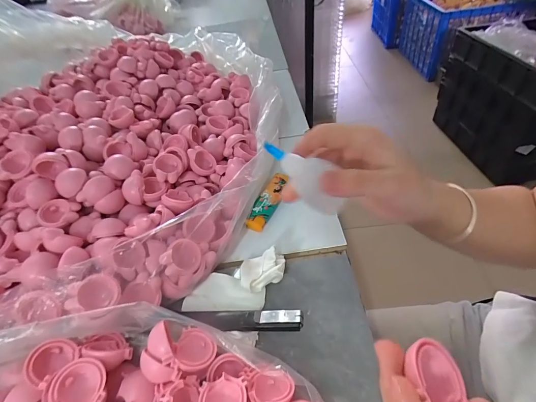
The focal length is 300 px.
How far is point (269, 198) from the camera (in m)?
0.317
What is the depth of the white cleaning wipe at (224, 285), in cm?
25.8
